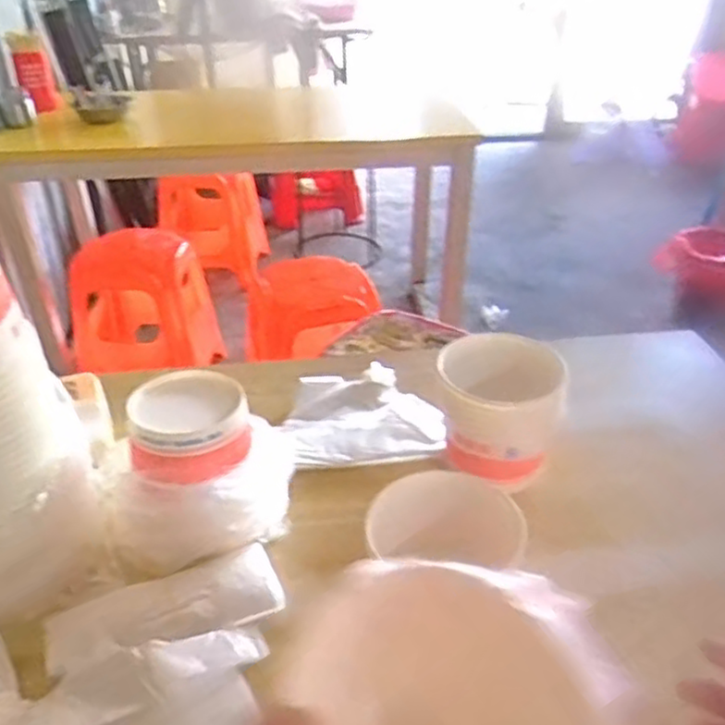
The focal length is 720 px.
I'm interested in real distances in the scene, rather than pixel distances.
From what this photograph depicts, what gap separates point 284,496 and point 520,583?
1.358 feet

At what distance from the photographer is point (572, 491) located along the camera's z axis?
671 millimetres

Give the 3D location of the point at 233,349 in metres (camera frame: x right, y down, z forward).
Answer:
(-0.412, -0.043, 2.283)

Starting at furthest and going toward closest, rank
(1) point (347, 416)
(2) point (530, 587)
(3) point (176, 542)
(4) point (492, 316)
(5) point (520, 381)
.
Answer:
(4) point (492, 316), (1) point (347, 416), (5) point (520, 381), (3) point (176, 542), (2) point (530, 587)

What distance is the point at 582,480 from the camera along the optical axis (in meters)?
0.676

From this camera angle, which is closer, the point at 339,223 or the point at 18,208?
the point at 18,208

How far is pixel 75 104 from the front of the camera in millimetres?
1859

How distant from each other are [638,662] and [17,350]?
51.5 cm

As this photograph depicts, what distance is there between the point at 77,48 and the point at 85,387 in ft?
6.486

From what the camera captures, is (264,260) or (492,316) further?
(264,260)

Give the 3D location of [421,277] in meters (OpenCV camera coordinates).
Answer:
(0.205, -0.296, 2.498)

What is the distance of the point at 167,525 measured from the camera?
58.5 cm

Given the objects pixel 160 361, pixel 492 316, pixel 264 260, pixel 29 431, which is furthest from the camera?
pixel 264 260

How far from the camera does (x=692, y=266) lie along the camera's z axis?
2.211m

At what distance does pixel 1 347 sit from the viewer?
48.2cm

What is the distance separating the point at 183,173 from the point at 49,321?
72.0 cm

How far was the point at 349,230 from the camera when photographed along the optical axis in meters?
2.917

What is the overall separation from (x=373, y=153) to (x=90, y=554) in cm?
146.3

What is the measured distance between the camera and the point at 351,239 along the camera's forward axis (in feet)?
9.475

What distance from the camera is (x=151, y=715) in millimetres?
492

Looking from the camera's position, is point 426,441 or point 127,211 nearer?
point 426,441

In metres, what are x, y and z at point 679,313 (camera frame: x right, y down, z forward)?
(1.049, -0.161, 2.369)

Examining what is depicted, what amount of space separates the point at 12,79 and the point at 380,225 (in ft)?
4.626
